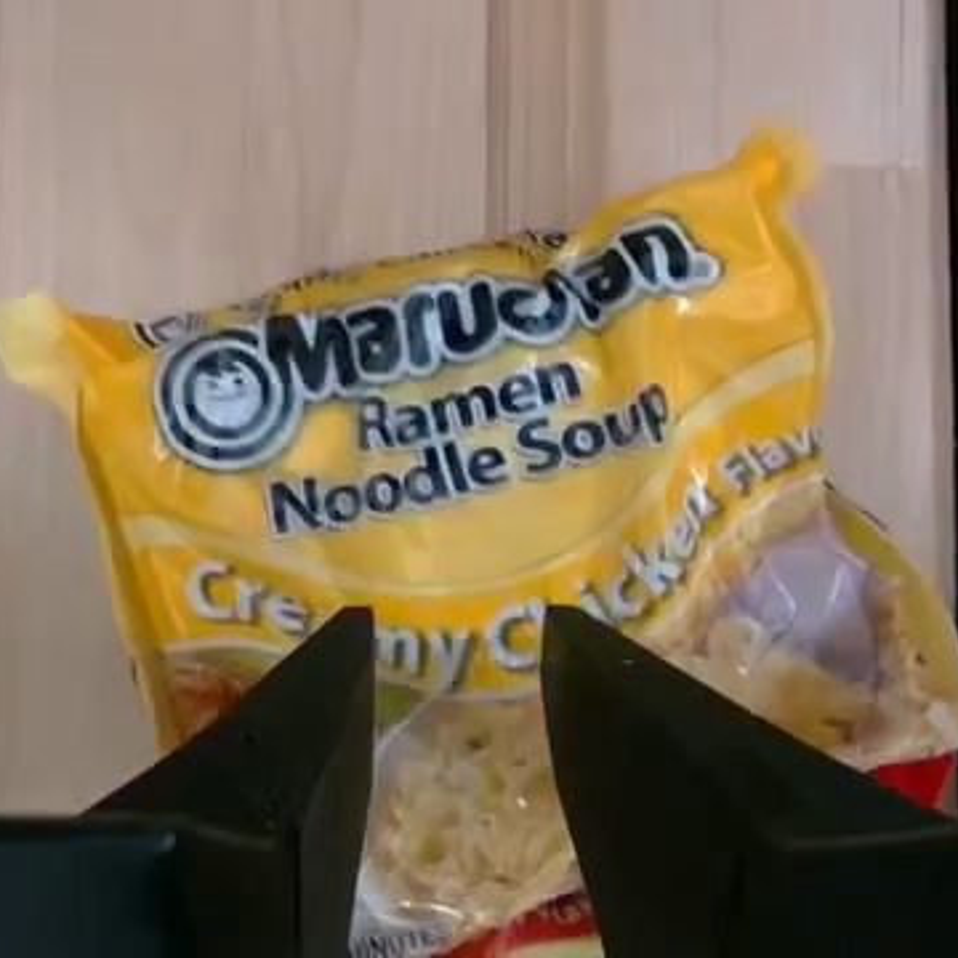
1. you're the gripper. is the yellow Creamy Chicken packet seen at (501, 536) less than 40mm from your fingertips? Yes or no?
Yes
